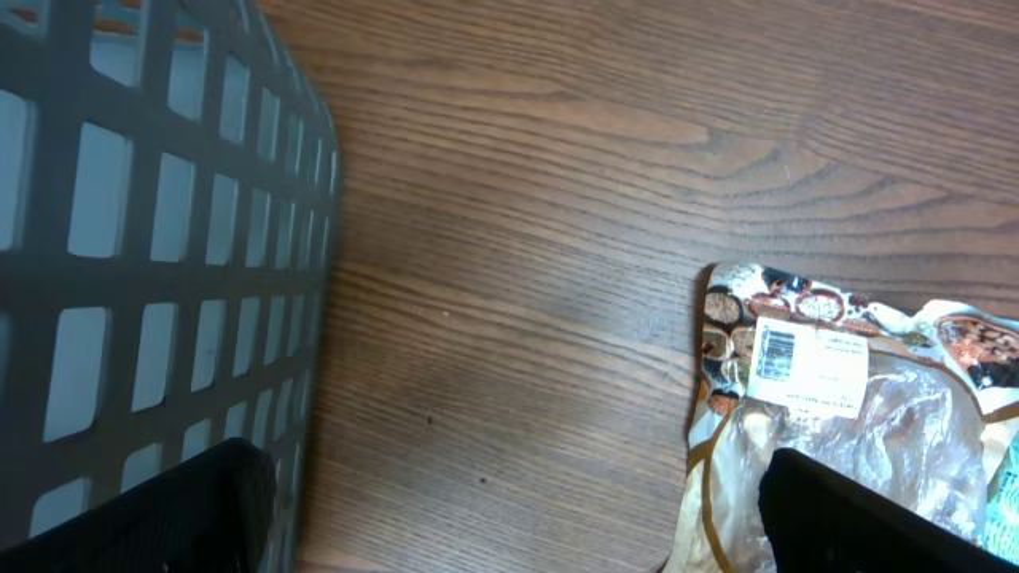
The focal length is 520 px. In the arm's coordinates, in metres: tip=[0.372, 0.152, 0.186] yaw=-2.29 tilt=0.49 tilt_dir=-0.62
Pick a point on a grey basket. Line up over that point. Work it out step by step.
Grey basket: at (167, 132)
Spot straight below the gripper: (527, 358)
Error right in the image ≈ -0.088 m
Error up in the image ≈ 0.073 m
Image right, in the arm's axes = (cos(yaw), sin(yaw)) = (cos(-2.29), sin(-2.29)) = (-0.659, -0.752)
Image up, in the arm's axes = (-sin(yaw), cos(yaw)) = (0.752, -0.659)
Move = error right × image right + error up × image up = -0.088 × (-0.659, -0.752) + 0.073 × (0.752, -0.659) = (0.113, 0.018) m
Target = tip + move = (0.372, 0.152) + (0.113, 0.018) = (0.485, 0.170) m
Length of the move = √(0.113² + 0.018²) = 0.114 m
Already lined up (within 0.02 m)? 0.114 ≥ 0.02, so no
